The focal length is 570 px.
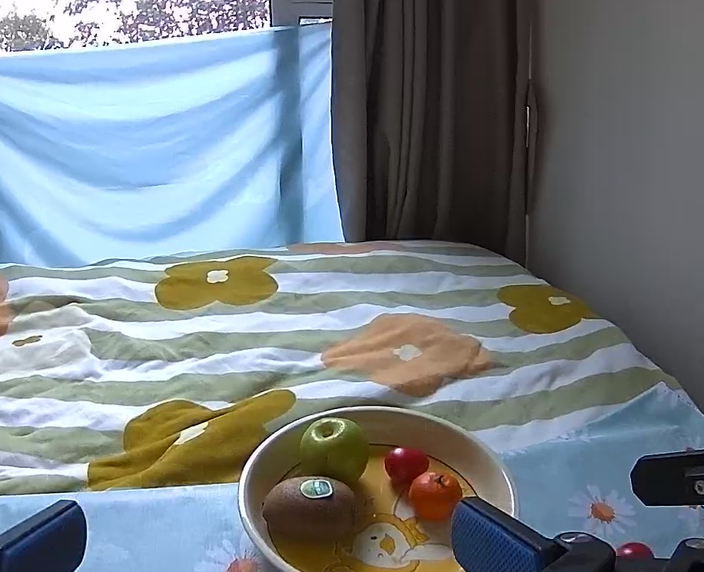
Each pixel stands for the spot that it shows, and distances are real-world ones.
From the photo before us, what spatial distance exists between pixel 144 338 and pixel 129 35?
963mm

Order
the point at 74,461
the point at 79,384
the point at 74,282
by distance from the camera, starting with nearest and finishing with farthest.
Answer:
the point at 74,461 < the point at 79,384 < the point at 74,282

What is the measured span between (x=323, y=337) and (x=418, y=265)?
1.329 ft

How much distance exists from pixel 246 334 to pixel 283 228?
74.6 centimetres

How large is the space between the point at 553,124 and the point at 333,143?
2.018ft

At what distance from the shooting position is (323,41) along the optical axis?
5.136ft

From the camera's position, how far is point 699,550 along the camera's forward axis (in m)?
0.08

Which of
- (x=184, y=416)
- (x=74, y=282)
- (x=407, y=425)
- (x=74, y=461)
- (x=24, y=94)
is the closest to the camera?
(x=407, y=425)

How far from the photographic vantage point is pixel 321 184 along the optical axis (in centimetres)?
171.1

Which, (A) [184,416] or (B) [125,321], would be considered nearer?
(A) [184,416]

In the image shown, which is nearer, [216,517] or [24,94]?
[216,517]

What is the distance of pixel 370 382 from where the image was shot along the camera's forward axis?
2.850ft

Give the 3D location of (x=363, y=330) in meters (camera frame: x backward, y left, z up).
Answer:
(-1.066, -0.021, -0.082)

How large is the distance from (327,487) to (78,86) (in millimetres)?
1465

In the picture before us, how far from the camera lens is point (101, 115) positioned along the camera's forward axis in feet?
4.80

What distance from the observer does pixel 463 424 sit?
2.671 ft

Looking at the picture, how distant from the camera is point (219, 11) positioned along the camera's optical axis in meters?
1.50

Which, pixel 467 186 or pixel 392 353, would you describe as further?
pixel 467 186

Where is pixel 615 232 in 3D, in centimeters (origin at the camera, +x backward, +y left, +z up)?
(-126.7, -63.0, 14.5)

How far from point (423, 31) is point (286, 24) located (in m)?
0.39

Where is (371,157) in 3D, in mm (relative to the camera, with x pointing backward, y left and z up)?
(-1618, -62, 369)

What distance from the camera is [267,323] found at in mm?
1076

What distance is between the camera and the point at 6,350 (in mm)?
944
